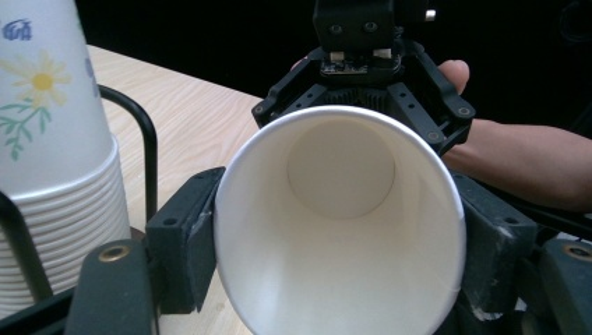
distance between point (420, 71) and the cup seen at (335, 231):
11.5 centimeters
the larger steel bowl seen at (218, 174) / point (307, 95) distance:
larger steel bowl not found
